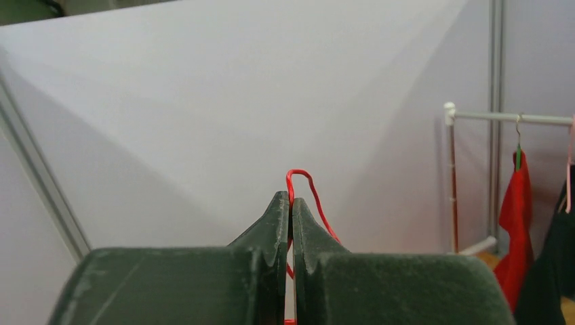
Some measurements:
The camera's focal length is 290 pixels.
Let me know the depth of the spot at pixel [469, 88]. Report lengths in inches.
It's 34.4 inches away.
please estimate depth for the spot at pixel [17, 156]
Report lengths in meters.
Somewhere near 0.556 meters.
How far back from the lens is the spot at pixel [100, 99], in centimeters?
Roughly 58.9 centimeters from the viewpoint.
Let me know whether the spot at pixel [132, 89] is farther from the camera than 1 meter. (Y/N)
N.
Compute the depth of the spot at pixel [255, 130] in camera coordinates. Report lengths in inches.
It's about 27.9 inches away.
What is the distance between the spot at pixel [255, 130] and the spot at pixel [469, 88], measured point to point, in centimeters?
Approximately 65.9 centimeters.
